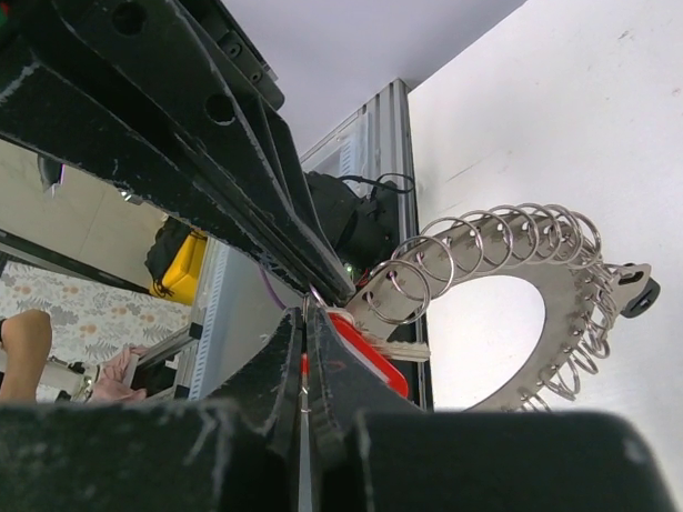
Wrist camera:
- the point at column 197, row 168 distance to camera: 141 mm.
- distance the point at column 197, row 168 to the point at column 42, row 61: 48 mm.
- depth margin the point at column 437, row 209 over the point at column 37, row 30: 454 mm.
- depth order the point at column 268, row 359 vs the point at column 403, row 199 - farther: The point at column 403, row 199.
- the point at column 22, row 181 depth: 2366 mm.
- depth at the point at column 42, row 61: 106 mm.
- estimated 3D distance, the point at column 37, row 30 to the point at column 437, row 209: 488 mm.
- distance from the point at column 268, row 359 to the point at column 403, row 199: 523 mm.
